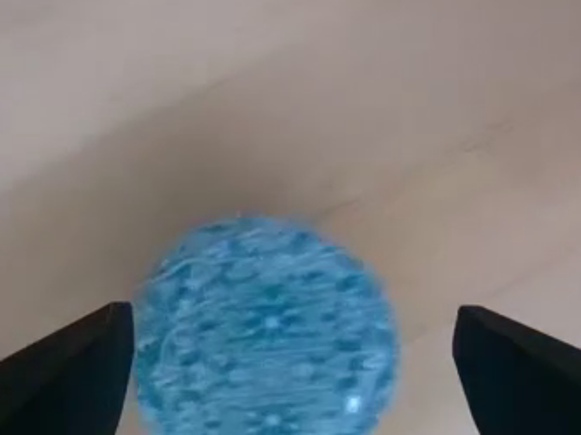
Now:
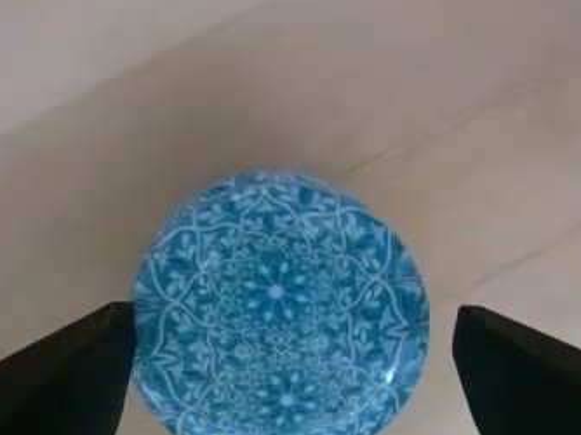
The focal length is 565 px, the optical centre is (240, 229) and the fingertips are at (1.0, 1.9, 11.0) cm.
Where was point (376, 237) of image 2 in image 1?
[361, 277]
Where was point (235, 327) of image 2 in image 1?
[232, 352]
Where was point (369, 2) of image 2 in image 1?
[350, 62]
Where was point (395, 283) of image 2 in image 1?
[373, 319]
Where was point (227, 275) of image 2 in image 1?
[228, 305]
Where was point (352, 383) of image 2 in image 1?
[330, 408]
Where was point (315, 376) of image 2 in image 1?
[299, 400]
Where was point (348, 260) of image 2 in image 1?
[335, 296]
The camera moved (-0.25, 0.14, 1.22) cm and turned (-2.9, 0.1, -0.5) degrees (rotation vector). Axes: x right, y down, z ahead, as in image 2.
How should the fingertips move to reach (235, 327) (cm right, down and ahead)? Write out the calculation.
Same point in image 1: (232, 352)
Lens distortion: small
With the camera's turn undone = (232, 352) rotated by (2.9, -0.1, 0.5) degrees = (230, 322)
Shift in x = 230 - 235 = -5 px, too small to triangulate
Depth: about 11.5 cm
Right of the camera = (x - centre x) * depth / focal length = (235 - 240) * 11.5 / 565 = -0.1 cm
Down from the camera = (y - centre y) * depth / focal length = (327 - 229) * 11.5 / 565 = 2.0 cm
Offset = (right, down, depth) - fingertips = (-0.1, 2.0, 11.5) - (1.0, 1.9, 11.0) = (-1.1, 0.1, 0.5) cm
If I closed now, would that point be between the fingertips? yes
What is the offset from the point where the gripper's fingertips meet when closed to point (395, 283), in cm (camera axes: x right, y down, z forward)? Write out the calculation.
Same point in image 1: (373, 319)
Lens distortion: small
With the camera's turn undone = (373, 319) rotated by (2.9, -0.1, 0.5) degrees = (370, 291)
Shift in x = 370 - 395 = -25 px
Pixels from centre = 370 - 240 = 130 px
Depth = (focal length * move right - pixels from centre * move ahead) / shift = (565 * (-0.25) - 130 * 1.22) / (-25) = (-141.25 - 158.6) / (-25) = -299.85 / (-25) = 12.0 cm
Right of the camera = (x - centre x) * depth / focal length = (395 - 240) * 12.0 / 565 = 3.3 cm
Down from the camera = (y - centre y) * depth / focal length = (283 - 229) * 12.0 / 565 = 1.1 cm
Offset = (right, down, depth) - fingertips = (3.3, 1.1, 12.0) - (1.0, 1.9, 11.0) = (2.3, -0.8, 1.0) cm
If I closed now, would that point be between the fingertips? maybe
